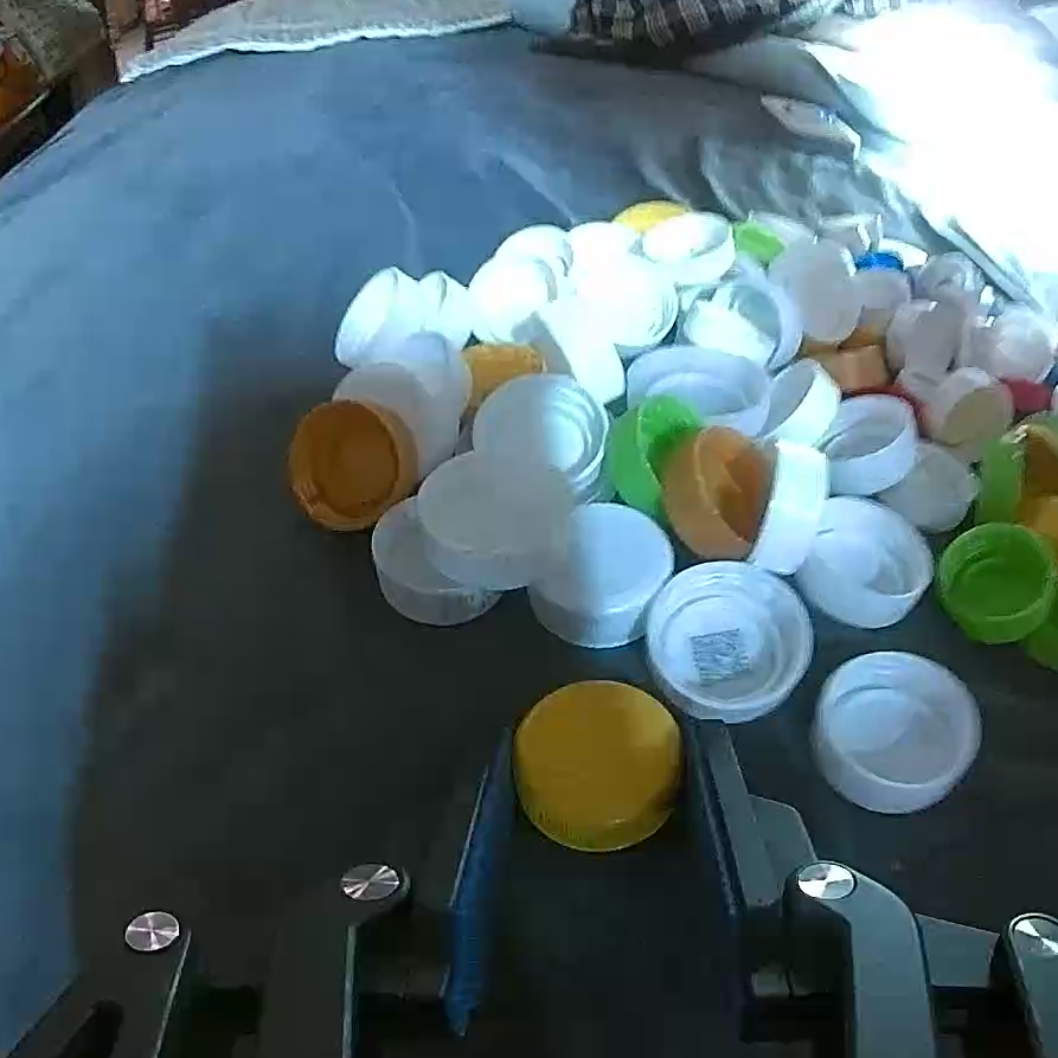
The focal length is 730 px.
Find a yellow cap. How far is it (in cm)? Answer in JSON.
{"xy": [597, 763], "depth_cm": 11.5}
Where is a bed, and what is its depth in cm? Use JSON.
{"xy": [32, 425], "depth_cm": 17.4}
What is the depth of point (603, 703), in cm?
12.2
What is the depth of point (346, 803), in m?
0.120
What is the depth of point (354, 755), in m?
0.127
